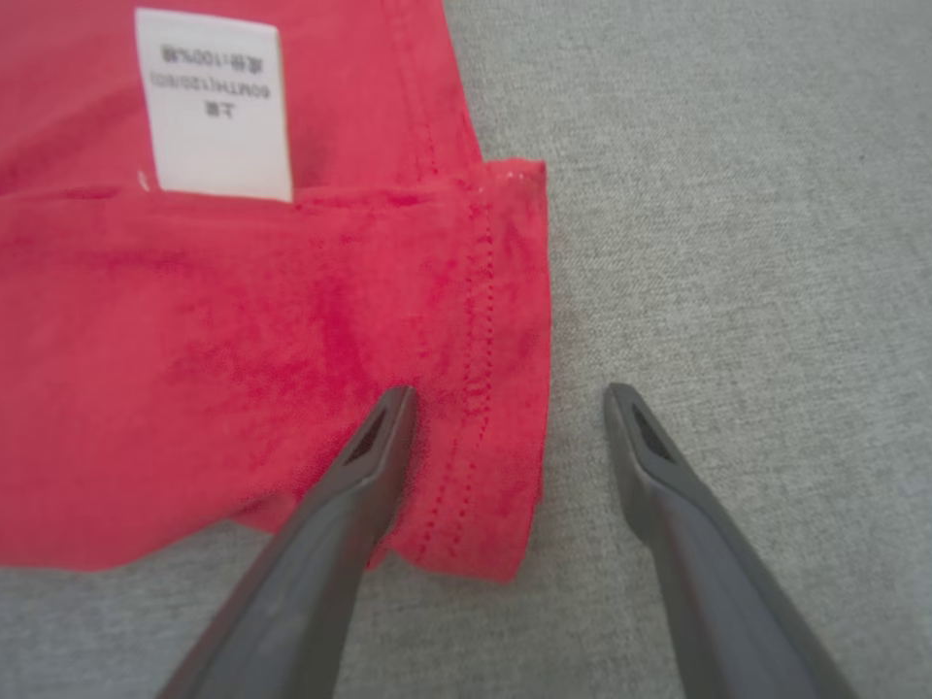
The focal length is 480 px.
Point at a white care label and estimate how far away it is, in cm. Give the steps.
Location: (212, 64)
Edges: (148, 110), (282, 99)
Apparent size = sqrt((282 - 148)^2 + (110 - 99)^2) = 134 px
True size: about 2.7 cm
Depth = focal length * true size / apparent size = 480 * 2.7 / 134 = 9.7 cm
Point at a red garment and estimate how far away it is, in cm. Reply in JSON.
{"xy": [160, 338], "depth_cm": 10.0}
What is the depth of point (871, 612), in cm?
9.5
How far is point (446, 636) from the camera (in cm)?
9.1
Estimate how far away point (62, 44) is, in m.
0.126
